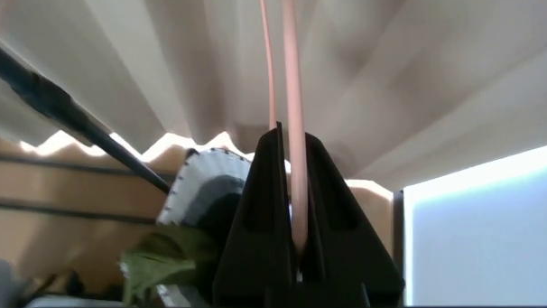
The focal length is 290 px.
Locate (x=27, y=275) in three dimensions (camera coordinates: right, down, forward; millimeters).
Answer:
(-772, 383, 893)

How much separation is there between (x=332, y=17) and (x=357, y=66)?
4.68 inches

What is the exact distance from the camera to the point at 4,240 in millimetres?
904

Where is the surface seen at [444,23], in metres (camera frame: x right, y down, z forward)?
(0.228, -0.174, 0.390)

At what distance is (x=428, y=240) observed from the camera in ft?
3.00

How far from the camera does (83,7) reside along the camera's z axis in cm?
44.9

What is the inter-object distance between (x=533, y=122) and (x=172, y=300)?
29.63 inches

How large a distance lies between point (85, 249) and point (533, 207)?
1.21m

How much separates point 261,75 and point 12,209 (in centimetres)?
95.3

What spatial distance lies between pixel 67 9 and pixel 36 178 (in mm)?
752

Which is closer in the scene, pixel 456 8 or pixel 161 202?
pixel 456 8

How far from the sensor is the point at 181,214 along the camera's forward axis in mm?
678

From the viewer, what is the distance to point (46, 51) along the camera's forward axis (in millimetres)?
566

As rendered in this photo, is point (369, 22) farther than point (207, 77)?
No

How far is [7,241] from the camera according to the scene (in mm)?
905

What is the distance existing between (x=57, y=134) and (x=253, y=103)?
0.74m

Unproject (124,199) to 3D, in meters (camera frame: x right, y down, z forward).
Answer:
(-0.507, 0.153, 0.979)

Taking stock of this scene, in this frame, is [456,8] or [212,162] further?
[212,162]

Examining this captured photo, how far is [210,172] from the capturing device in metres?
0.76

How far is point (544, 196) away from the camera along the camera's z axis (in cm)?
59.8

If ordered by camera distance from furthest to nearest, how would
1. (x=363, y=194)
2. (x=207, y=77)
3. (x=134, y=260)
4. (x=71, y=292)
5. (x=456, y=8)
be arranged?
(x=363, y=194), (x=71, y=292), (x=207, y=77), (x=134, y=260), (x=456, y=8)

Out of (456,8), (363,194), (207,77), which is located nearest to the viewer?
(456,8)

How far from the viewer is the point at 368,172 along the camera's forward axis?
1.00 m
